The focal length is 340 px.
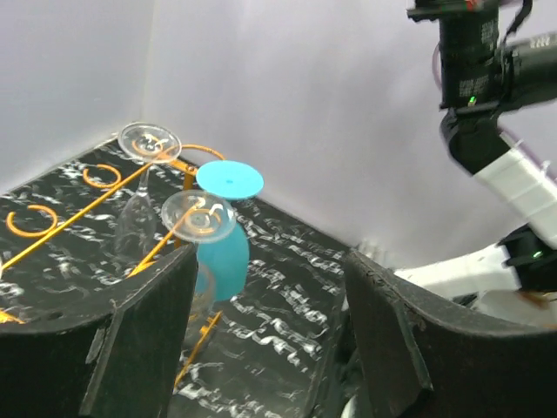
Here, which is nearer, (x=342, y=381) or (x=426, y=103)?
(x=342, y=381)

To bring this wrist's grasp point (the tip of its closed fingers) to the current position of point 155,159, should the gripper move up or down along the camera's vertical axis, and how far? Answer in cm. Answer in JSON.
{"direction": "up", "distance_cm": 7.6}

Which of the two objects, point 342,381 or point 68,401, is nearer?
point 68,401

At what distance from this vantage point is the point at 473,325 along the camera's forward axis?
6.7 centimetres

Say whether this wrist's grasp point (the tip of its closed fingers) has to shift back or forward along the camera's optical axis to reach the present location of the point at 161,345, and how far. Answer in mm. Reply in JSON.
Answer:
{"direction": "back", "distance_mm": 45}

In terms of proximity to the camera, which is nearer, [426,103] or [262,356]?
[262,356]

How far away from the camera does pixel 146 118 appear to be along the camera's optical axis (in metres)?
1.02

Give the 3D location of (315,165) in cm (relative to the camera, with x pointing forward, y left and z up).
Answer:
(87.0, -11.0, 11.7)

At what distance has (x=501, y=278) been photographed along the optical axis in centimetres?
51.7

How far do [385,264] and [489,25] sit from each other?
2.156 feet

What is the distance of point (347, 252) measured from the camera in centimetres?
90.2

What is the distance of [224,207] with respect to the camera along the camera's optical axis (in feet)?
1.10

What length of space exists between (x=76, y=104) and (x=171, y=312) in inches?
32.40

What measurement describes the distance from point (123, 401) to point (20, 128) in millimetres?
780

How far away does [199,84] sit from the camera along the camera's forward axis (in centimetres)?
89.1

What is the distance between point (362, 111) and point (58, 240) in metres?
0.68

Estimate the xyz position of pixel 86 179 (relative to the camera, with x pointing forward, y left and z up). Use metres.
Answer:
(0.776, 0.425, 0.072)

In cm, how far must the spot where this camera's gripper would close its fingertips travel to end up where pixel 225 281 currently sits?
29.5

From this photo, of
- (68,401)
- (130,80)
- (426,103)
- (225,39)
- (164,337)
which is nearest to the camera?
(68,401)

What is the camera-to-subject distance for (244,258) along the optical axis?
1.449ft

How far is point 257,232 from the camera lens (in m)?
0.84

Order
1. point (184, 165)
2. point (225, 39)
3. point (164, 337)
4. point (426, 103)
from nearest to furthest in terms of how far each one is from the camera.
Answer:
point (164, 337)
point (184, 165)
point (426, 103)
point (225, 39)

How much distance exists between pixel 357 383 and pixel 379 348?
0.62 m

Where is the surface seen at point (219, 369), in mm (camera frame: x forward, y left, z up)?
(564, 87, -263)

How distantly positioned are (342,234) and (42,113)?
760 millimetres

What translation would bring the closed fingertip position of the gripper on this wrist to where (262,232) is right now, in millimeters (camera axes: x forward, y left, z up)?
(697, 22, -35)

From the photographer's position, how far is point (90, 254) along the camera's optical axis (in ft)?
2.10
